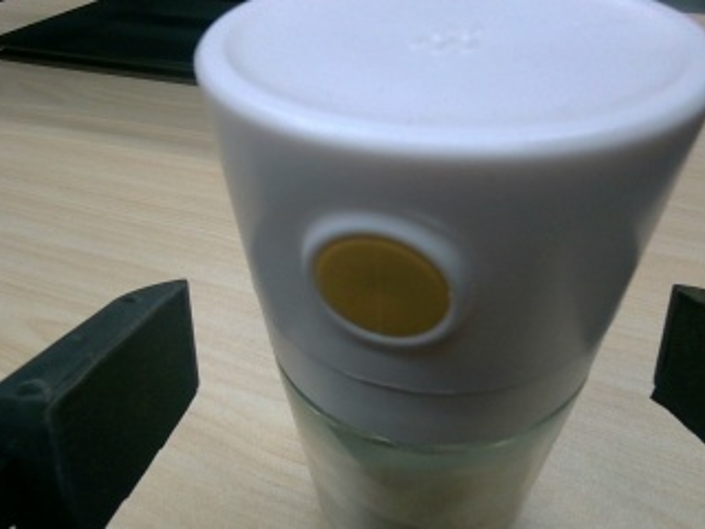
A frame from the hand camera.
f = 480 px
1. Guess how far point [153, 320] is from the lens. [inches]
2.9 in
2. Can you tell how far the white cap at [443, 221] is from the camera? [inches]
1.5 in
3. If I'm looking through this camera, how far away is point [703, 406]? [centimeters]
7.1 cm
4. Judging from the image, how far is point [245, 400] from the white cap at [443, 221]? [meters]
0.144 m
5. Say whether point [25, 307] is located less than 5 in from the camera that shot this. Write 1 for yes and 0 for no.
0
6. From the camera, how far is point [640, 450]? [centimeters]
14.4 cm
